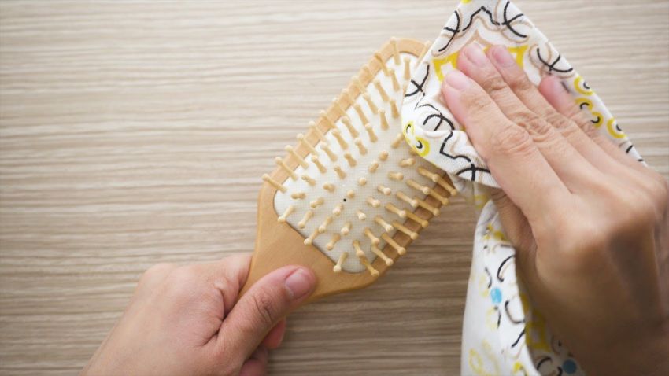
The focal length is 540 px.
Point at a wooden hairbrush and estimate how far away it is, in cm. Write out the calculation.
Pixel: (350, 185)
Endpoints: (310, 298), (421, 43)
Apparent size = √((421 - 310)² + (298 - 43)²) = 278 px
True size ≈ 12.5 cm
Depth = focal length · true size / apparent size = 540 · 12.5 / 278 = 24.3 cm
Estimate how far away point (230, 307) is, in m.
0.25
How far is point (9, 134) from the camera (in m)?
0.29
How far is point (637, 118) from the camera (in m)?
0.28
